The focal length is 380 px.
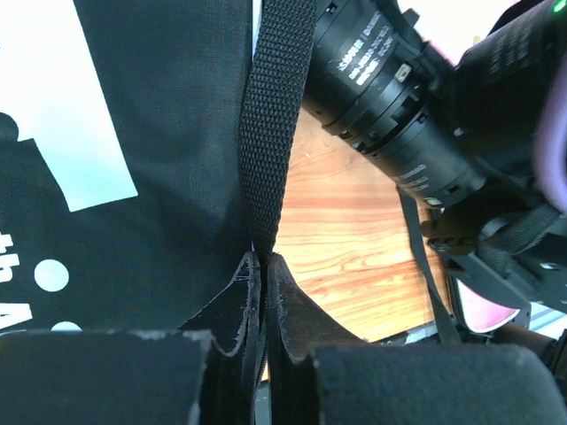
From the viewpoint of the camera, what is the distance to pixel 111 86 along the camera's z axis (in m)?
0.17

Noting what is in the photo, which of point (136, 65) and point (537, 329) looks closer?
point (136, 65)

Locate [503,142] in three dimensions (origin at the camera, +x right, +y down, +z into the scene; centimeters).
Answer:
(7.6, -2.4, 13.4)

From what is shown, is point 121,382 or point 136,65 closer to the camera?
point 121,382

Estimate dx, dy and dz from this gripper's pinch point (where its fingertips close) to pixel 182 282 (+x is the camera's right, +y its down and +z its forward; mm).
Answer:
(-49, 21, 63)

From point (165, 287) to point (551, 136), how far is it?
18.2 centimetres

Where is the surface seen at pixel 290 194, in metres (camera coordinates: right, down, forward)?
(0.004, -0.012, 0.264)

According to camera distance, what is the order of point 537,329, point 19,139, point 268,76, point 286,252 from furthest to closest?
1. point 537,329
2. point 286,252
3. point 19,139
4. point 268,76

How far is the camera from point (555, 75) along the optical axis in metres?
0.11

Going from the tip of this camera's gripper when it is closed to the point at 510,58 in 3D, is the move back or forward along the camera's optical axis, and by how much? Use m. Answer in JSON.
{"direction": "back", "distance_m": 0.027}

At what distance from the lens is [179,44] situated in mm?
171

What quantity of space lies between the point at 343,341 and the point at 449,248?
142mm

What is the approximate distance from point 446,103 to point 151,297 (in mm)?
171

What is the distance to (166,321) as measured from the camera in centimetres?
21.2

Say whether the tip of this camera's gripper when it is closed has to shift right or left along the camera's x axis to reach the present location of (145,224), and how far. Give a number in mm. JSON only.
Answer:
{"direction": "left", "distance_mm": 64}

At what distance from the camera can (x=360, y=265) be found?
1.036ft

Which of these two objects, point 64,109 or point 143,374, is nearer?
point 143,374

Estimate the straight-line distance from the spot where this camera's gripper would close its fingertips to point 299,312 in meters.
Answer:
0.06

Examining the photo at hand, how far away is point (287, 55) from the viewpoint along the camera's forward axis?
0.14m

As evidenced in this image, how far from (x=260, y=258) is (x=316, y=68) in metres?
0.08

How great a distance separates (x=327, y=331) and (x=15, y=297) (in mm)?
164

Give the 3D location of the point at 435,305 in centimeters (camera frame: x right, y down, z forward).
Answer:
(14.4, 8.8, 36.9)

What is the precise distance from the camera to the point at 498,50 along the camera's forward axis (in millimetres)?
130

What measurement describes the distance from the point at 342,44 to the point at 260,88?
41mm

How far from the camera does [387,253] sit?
1.100 ft

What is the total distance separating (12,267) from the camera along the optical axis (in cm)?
17.0

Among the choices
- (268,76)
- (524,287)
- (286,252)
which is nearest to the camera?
(268,76)
